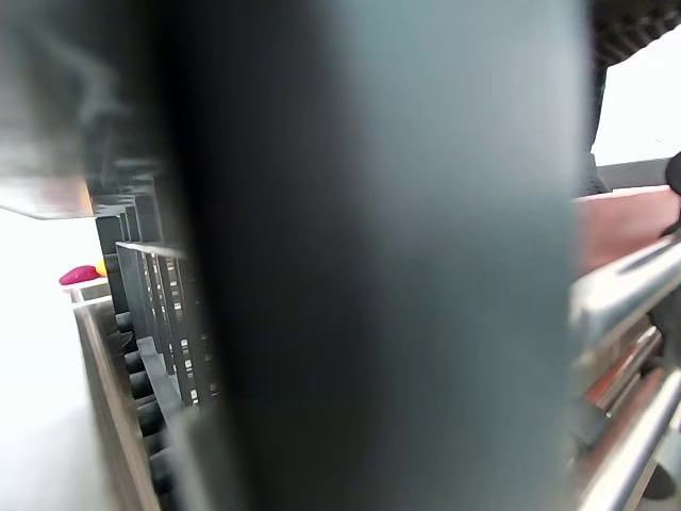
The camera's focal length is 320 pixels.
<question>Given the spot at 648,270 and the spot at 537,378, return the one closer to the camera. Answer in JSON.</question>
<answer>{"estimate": "spot at 537,378"}</answer>
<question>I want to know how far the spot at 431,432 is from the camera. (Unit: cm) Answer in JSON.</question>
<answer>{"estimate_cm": 6.0}</answer>
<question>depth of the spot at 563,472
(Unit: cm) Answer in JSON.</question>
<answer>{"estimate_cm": 7.9}</answer>
